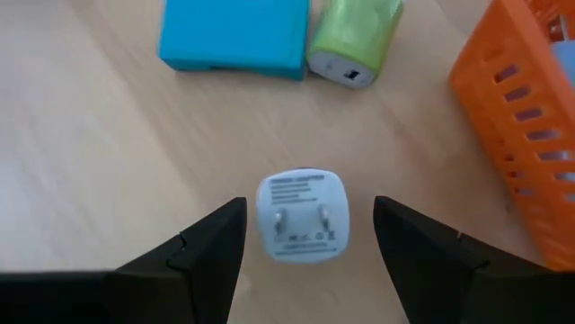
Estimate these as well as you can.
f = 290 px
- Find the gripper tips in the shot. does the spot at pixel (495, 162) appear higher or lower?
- The spot at pixel (495, 162) is higher in the shot.
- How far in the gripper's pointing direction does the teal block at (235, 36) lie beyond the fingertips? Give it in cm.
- Roughly 3.5 centimetres ahead of the tips.
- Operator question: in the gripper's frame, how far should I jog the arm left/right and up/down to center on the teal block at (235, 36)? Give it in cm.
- The alignment correction needed for the teal block at (235, 36) in the gripper's own frame is 3.2 centimetres to the left and 6.1 centimetres up.
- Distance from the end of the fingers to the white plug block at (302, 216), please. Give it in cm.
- That's about 1.6 centimetres.
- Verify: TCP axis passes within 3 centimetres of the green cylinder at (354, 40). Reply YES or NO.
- NO
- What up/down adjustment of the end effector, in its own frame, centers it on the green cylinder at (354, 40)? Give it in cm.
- The gripper's vertical error to the green cylinder at (354, 40), expressed in its own frame, is 5.9 centimetres up.
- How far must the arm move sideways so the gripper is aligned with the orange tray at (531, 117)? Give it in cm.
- Around 6.4 centimetres to the right.
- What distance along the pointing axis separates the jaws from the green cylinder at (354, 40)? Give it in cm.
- Around 1.7 centimetres forward.
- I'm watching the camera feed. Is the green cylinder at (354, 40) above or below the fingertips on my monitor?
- The green cylinder at (354, 40) appears above the fingertips in the picture.
